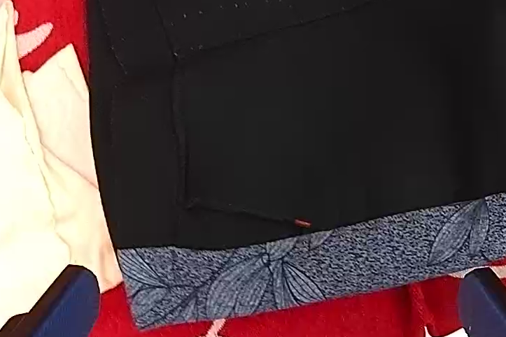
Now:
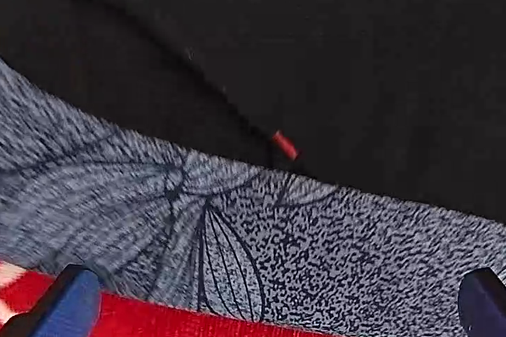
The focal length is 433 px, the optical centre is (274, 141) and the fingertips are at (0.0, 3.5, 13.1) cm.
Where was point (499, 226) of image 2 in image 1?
[426, 210]
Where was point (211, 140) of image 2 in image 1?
[272, 235]
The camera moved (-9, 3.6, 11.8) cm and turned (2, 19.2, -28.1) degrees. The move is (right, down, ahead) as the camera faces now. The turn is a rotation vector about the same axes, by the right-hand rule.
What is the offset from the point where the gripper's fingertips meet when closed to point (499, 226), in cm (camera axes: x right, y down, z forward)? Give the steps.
Same point in image 1: (426, 210)
Lens distortion: noticeable, but triangulation still works here
Without the rotation = (426, 210) rotated by (-2, -19.2, 28.1) degrees = (230, 249)
Disparity in x = 230 − 499 = -269 px
Pixels from centre = 230 − 274 = -44 px
Depth = (focal length × move right − pixels from centre × move ahead) ÷ disparity = (433 × (-9) − (-44) × 11.8) ÷ (-269) = (-3897 − (-519.2)) ÷ (-269) = -3377.8 ÷ (-269) = 12.6 cm
Right of the camera ≈ 7.3 cm
Down from the camera ≈ 2.8 cm
Offset = (right, down, depth) − fingertips = (7.3, 2.8, 12.6) − (0.0, 3.5, 13.1) = (7.3, -0.7, -0.5) cm
Would closing now pinch that exact spot? no
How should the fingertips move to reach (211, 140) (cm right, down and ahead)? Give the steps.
Same point in image 1: (272, 235)
Lens distortion: small
Without the rotation = (272, 235) rotated by (-2, -19.2, 28.1) degrees = (73, 208)
Disparity in x = 73 − 211 = -138 px
Pixels from centre = 73 − 274 = -201 px
Depth = (focal length × move right − pixels from centre × move ahead) ÷ disparity = (433 × (-9) − (-201) × 11.8) ÷ (-138) = (-3897 − (-2371.8)) ÷ (-138) = -1525.2 ÷ (-138) = 11.1 cm
Right of the camera = (x − centre x) × depth ÷ focal length = (211 − 274) × 11.1 ÷ 433 = -1.6 cm
Down from the camera = (y − centre y) × depth ÷ focal length = (140 − 141) × 11.1 ÷ 433 = 0.0 cm
Offset = (right, down, depth) − fingertips = (-1.6, 0.0, 11.1) − (0.0, 3.5, 13.1) = (-1.6, -3.5, -2.0) cm
Would closing now pinch that exact spot? no
